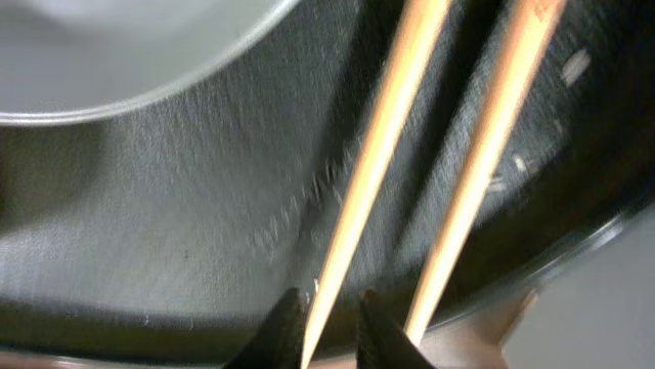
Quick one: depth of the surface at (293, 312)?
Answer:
7.6 centimeters
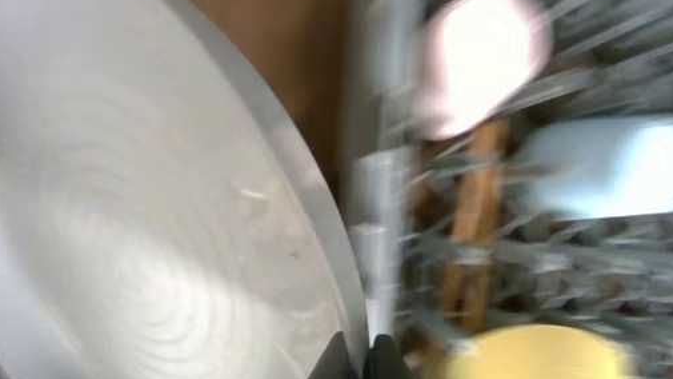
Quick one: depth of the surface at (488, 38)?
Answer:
22.9 centimeters
